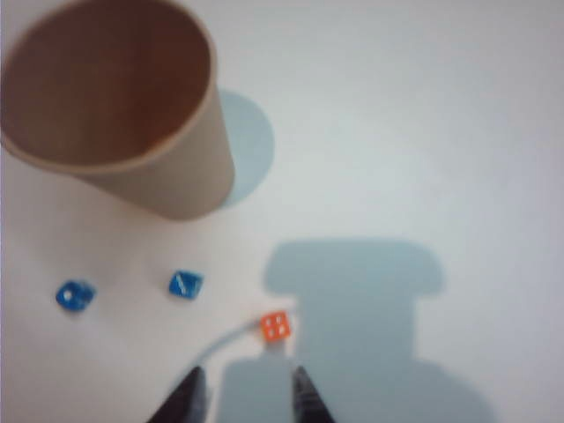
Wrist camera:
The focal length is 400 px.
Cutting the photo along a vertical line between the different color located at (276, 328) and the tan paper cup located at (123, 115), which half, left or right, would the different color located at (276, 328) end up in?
right
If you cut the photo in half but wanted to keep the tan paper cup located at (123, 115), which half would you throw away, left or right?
right
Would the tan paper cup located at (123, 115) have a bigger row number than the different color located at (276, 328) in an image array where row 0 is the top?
no
